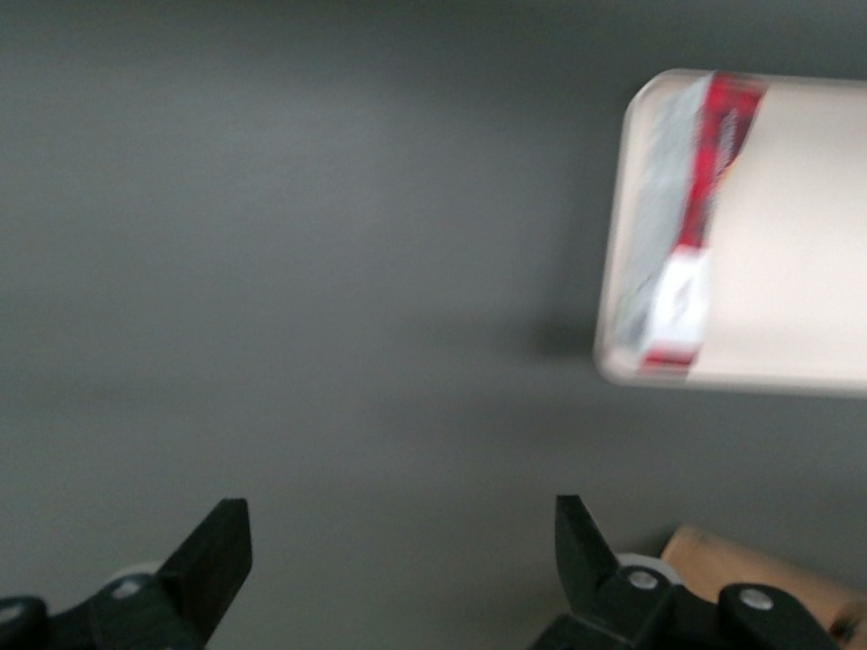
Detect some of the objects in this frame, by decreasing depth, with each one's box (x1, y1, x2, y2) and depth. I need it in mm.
white plastic tray: [596, 70, 867, 391], 475 mm
red and white packet: [620, 73, 767, 371], 397 mm

